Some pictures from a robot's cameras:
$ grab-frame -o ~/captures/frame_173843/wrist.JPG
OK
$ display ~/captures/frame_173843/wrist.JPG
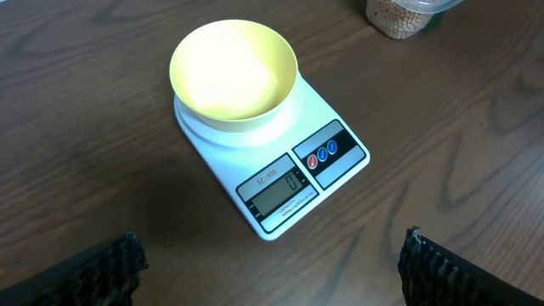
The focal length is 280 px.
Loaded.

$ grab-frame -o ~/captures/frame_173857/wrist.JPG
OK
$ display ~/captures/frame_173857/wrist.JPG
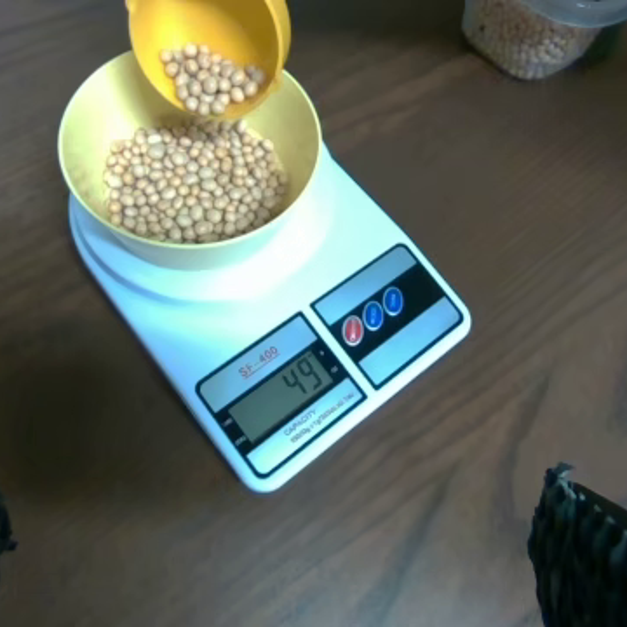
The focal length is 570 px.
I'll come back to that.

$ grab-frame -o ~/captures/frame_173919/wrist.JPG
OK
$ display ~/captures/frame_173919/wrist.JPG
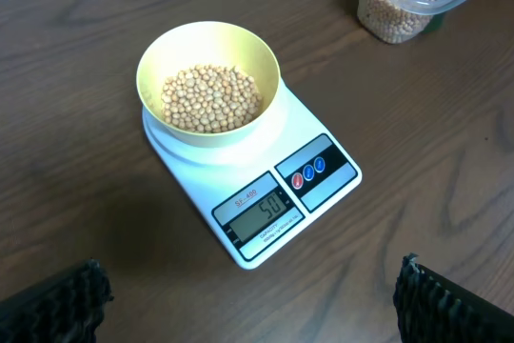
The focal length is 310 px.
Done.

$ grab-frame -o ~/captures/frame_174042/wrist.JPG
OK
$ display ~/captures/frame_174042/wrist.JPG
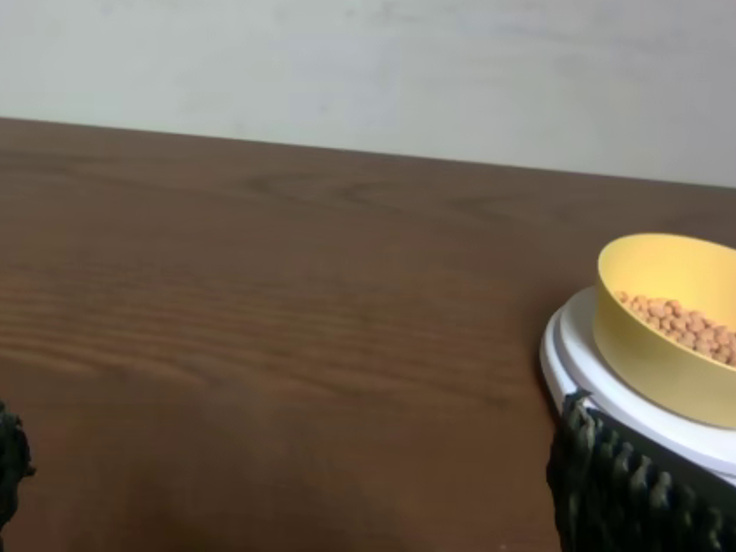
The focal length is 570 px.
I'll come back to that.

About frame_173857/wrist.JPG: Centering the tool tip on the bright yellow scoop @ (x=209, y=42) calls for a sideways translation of 30 millimetres to the left.
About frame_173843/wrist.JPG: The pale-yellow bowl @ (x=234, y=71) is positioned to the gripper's left.
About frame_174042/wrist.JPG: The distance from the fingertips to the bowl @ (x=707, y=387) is 248 millimetres.
